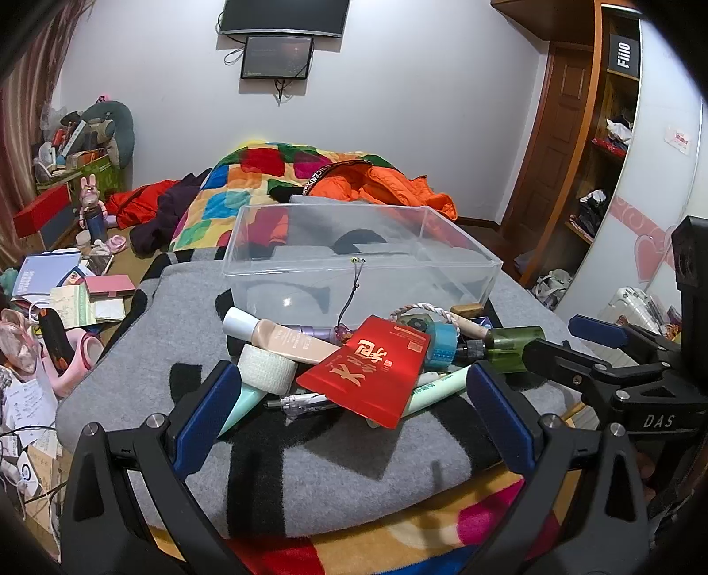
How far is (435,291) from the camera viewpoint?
9.69 inches

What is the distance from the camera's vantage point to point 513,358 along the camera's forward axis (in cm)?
20.0

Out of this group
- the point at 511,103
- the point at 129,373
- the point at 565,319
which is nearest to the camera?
the point at 129,373

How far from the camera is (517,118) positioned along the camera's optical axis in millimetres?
1713

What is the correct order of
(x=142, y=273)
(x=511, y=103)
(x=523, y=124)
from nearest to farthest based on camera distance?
1. (x=142, y=273)
2. (x=511, y=103)
3. (x=523, y=124)

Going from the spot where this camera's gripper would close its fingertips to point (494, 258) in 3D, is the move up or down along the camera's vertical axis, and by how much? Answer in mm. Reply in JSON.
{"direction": "up", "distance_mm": 62}

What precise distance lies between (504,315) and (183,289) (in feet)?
1.25

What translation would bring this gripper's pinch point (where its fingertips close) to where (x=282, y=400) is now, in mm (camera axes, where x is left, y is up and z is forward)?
(47, -41, 33)

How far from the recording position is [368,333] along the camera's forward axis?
19.9 centimetres

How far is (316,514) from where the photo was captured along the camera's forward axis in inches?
4.23

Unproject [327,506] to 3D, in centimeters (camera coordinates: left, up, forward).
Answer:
(1.5, -12.1, 11.2)

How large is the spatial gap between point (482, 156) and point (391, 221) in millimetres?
2103

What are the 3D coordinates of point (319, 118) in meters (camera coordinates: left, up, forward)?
(0.225, 1.065, 1.491)

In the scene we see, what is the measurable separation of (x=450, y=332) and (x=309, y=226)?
0.719ft

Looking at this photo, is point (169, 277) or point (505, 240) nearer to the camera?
point (169, 277)

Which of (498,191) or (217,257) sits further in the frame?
(498,191)

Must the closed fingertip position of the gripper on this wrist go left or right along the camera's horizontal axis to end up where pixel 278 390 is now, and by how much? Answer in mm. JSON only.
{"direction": "left", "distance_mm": 48}

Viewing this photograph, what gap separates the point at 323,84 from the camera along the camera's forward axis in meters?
1.34

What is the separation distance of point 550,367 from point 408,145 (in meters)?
1.97

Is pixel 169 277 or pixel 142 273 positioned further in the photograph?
pixel 142 273

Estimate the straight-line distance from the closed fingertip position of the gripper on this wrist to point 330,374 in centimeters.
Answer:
1.8

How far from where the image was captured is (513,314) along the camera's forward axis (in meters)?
0.31

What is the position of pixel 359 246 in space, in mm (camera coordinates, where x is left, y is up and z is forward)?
(-6, 55, 372)

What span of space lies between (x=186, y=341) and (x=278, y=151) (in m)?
0.82

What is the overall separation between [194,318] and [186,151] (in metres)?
1.71

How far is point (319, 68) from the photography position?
126.3 centimetres

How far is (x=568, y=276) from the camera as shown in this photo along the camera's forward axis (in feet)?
4.36
